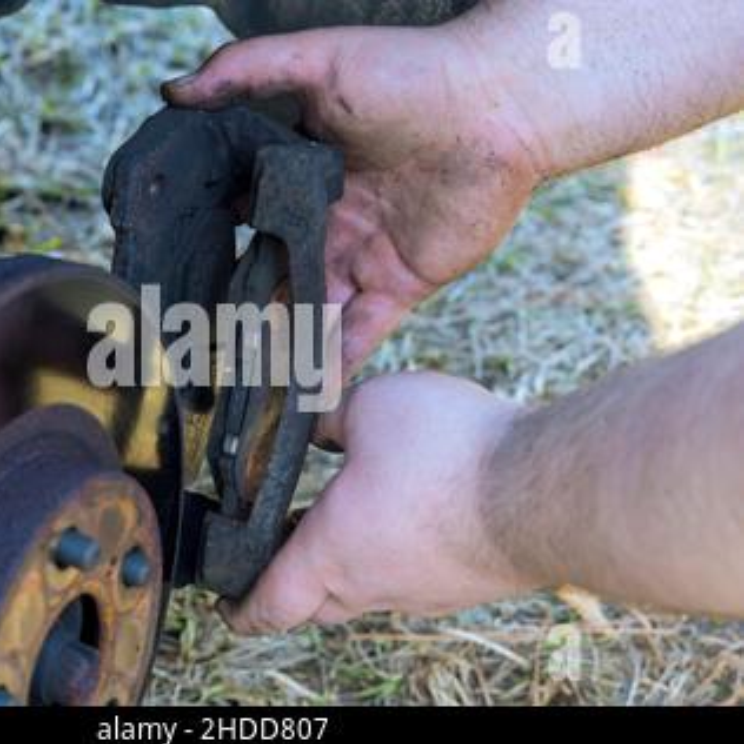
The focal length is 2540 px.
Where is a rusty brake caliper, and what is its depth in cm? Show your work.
Location: (203, 267)
Endpoints: (222, 111), (246, 587)
Size in the image = √((246 - 222)² + (587 - 111)²) = 477 px
Actual size ≈ 23.3 cm
Depth = focal length × actual size / size in the image = 2540 × 23.3 / 477 = 124.1 cm
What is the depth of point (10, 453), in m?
1.071
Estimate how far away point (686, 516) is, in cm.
107.1
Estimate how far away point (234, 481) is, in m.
1.243
